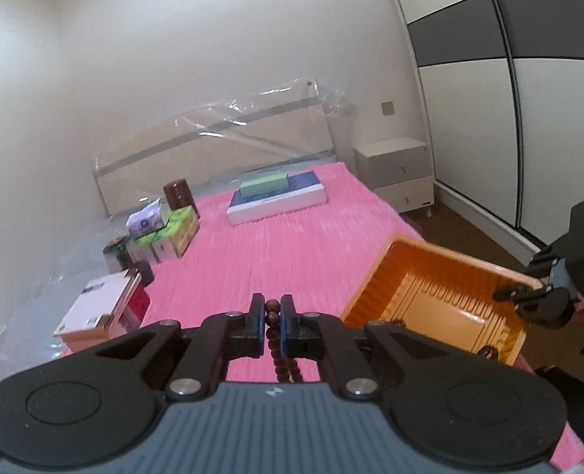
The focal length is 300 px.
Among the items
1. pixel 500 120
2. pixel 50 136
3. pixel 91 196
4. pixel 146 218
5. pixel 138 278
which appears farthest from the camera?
pixel 91 196

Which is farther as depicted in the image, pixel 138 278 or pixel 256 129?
pixel 256 129

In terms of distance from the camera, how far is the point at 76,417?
0.04 m

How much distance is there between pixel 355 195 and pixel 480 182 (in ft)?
3.12

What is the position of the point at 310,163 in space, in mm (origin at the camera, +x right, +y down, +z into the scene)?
(111, -421, 1700)

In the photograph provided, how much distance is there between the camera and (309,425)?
50mm

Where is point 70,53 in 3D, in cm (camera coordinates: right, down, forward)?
(-153.0, -128.1, 136.7)

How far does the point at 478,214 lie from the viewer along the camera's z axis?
1495 mm

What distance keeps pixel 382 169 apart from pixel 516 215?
798 mm

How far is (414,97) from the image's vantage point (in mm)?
1751

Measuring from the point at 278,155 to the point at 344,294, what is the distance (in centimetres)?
133.4

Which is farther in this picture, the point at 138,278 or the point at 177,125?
the point at 177,125

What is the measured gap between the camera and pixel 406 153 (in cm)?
159.5

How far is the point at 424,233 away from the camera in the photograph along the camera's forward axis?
65.36 inches

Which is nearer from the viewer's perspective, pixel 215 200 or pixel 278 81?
pixel 215 200

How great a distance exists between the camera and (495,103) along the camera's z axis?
41.43 inches

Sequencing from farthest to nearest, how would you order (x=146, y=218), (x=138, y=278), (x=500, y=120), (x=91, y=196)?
1. (x=91, y=196)
2. (x=500, y=120)
3. (x=146, y=218)
4. (x=138, y=278)

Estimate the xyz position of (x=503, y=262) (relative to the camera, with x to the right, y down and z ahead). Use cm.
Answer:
(105.0, 13.6, 122.0)

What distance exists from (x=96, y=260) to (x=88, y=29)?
163.5cm

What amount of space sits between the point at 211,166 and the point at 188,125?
0.30 m

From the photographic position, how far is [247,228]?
0.99 meters

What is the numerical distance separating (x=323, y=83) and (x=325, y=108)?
0.542 feet

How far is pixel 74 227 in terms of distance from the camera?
4.633 ft
